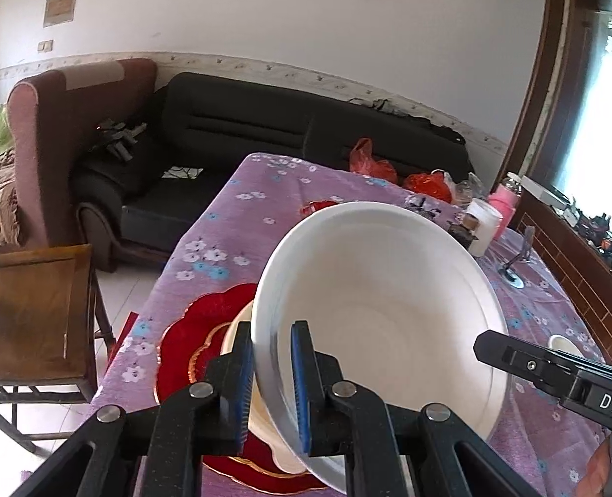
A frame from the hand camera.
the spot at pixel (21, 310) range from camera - 18.1 in
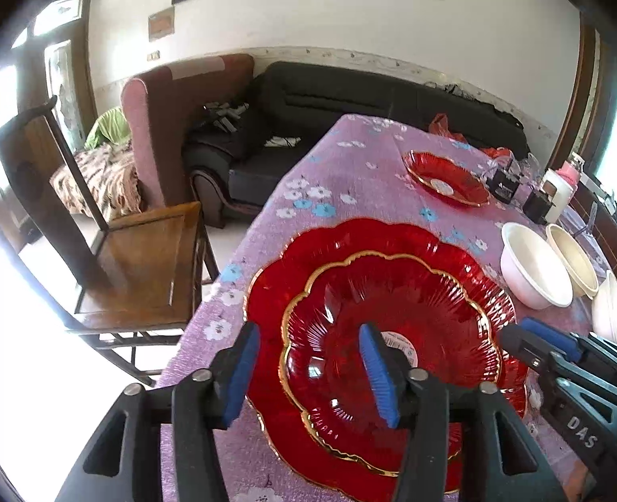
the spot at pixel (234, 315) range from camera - 6.8 in
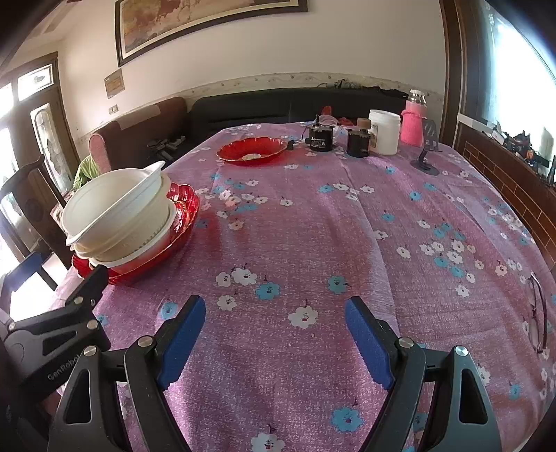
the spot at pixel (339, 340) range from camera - 6.3 in
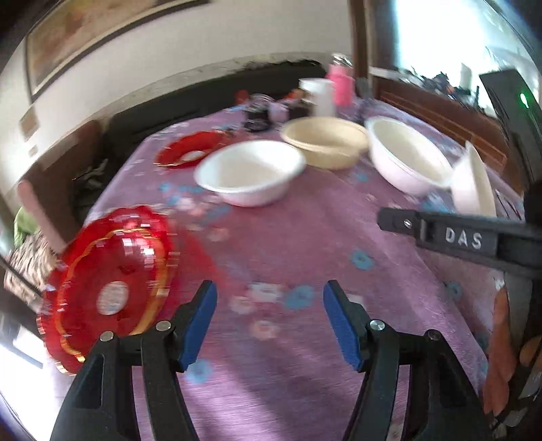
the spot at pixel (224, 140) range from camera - 14.4 in
